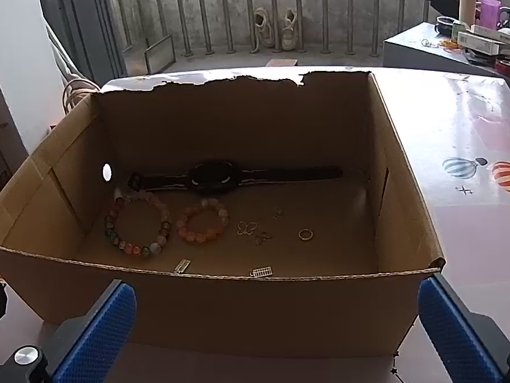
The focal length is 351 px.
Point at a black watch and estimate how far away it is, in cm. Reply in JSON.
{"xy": [215, 173], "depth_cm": 37.2}
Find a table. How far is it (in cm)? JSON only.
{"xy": [495, 241], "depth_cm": 29.0}
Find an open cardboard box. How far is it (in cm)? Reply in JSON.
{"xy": [220, 310], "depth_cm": 18.0}
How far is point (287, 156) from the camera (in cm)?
37.6
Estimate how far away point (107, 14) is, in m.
1.380
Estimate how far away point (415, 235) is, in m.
0.180
